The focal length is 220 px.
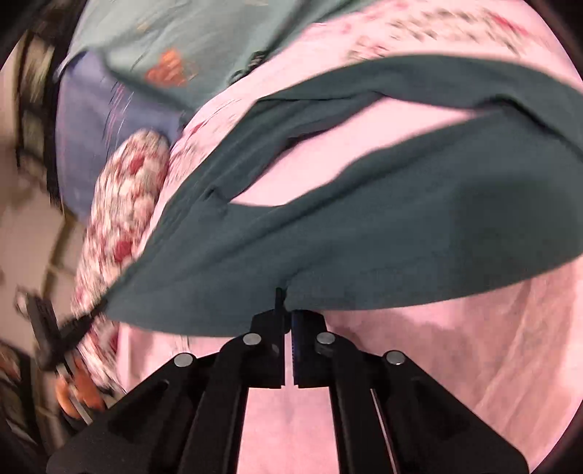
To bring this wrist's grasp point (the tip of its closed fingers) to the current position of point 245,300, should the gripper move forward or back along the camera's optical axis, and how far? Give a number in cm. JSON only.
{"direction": "forward", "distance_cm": 2.4}

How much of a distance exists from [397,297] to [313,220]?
0.075 metres

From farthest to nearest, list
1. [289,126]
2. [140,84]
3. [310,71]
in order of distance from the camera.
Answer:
[140,84], [310,71], [289,126]

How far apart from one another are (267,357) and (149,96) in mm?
791

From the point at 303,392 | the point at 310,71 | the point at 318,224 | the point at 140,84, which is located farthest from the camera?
the point at 140,84

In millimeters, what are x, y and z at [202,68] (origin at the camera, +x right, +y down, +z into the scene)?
(-244, -478, 461)

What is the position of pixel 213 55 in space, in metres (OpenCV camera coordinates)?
(-0.201, -0.487, 0.427)

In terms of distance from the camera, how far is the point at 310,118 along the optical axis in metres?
0.210

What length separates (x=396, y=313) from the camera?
98mm

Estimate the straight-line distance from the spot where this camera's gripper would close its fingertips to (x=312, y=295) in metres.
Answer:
0.014

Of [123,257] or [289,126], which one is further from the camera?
[123,257]

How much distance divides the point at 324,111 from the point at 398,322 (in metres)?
0.203

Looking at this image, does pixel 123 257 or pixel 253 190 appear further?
pixel 123 257

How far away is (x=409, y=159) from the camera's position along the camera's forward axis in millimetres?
118

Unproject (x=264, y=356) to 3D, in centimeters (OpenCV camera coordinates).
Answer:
(-0.9, 4.3, 7.3)

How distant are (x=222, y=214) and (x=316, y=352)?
0.179m

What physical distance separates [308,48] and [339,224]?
41.1 cm

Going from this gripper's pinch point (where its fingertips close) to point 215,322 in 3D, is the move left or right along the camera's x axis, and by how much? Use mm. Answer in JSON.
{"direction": "left", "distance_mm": 60}

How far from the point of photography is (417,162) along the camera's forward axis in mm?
115

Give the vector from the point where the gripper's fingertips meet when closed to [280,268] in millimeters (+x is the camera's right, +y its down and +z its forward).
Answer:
(-6, -17, 17)

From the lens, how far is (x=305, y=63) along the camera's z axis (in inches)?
12.13

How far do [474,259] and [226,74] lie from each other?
0.680 meters

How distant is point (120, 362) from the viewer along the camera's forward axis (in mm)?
341

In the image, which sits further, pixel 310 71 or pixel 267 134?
pixel 310 71

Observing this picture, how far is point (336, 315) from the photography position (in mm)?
120

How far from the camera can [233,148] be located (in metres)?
0.261

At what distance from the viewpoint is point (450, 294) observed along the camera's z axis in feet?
0.266
